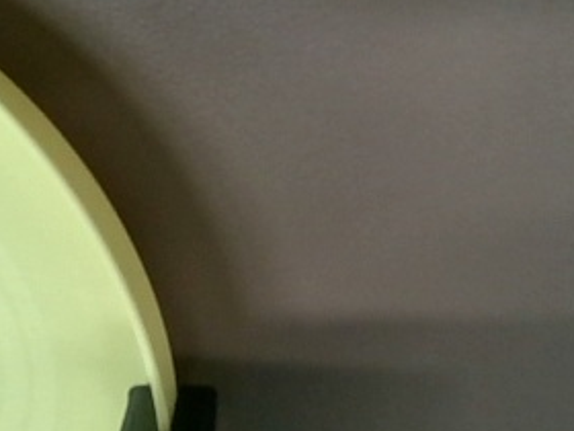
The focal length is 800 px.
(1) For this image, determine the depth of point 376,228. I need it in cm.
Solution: 14.1 cm.
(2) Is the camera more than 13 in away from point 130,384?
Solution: No.
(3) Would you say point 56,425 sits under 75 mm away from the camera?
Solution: No.
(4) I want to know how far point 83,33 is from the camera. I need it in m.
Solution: 0.133 m.
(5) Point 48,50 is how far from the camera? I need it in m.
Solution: 0.136 m.
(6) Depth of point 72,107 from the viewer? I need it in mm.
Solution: 141 mm.
